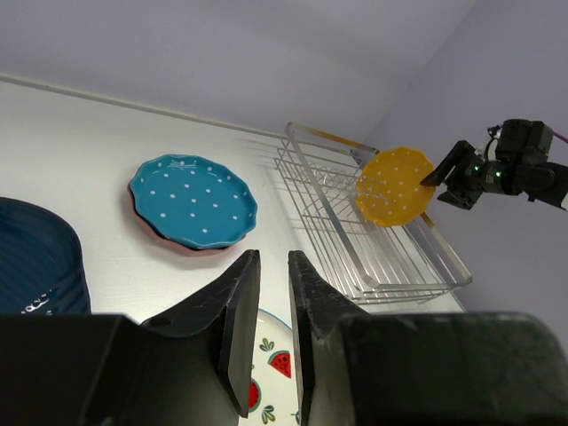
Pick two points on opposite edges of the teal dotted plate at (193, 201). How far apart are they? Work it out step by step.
Physical span ~ 19.5 cm
Edges: (132, 177), (254, 226)
Apparent span = sqrt((254 - 132)**2 + (226 - 177)**2) = 131 px
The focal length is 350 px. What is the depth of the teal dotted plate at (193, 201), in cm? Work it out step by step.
Depth = focal length * physical span / apparent span = 350 * 19.5 / 131 = 52.1 cm
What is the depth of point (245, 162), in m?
0.746
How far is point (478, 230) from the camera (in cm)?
84.0
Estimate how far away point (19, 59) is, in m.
0.577
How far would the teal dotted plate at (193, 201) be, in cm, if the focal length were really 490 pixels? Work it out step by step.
Depth = focal length * physical span / apparent span = 490 * 19.5 / 131 = 72.9 cm
